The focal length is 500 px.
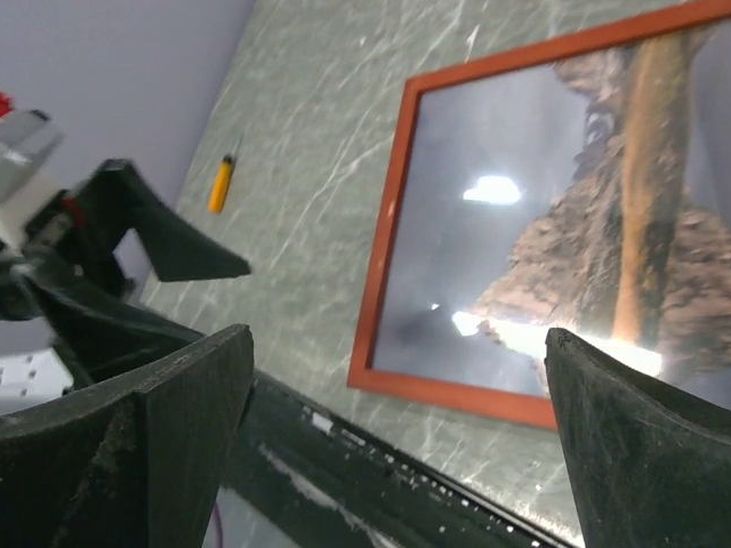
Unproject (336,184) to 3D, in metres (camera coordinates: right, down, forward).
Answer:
(-0.033, -0.107, 0.596)

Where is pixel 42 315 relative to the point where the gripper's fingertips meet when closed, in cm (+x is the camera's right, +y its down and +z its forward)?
(-18.9, 0.5, 14.6)

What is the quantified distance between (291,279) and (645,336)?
39.7 centimetres

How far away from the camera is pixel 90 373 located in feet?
1.01

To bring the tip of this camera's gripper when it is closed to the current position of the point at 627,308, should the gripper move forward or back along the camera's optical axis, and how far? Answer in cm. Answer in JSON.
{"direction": "forward", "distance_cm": 18.5}

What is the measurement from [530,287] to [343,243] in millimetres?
237

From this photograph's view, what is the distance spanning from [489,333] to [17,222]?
32.5cm

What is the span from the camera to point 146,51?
31.73 inches

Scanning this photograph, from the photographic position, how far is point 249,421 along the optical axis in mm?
580

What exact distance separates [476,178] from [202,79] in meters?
0.62

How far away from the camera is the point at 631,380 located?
3.66 inches

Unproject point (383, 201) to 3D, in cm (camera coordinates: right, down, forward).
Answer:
(1.9, -7.5, 51.4)

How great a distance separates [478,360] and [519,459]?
0.08 meters

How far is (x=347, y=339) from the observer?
51.6cm

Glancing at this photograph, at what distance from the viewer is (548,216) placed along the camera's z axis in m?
0.39

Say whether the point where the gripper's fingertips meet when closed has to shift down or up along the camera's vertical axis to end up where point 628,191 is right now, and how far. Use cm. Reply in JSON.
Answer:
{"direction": "up", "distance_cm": 8.1}

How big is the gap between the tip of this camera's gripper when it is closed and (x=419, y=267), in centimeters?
32.2

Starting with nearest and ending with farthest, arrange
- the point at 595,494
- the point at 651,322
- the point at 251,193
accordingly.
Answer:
the point at 595,494 → the point at 651,322 → the point at 251,193

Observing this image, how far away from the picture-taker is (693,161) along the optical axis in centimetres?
33.1

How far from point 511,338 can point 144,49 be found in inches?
29.05

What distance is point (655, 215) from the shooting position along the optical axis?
13.30 inches

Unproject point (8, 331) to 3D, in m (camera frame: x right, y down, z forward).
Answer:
(-0.508, 0.083, 0.760)

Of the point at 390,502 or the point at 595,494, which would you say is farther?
the point at 390,502

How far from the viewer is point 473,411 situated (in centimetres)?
38.9

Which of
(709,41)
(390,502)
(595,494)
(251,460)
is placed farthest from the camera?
(251,460)

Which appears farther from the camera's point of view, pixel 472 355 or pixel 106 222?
pixel 472 355

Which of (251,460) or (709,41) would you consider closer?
(709,41)
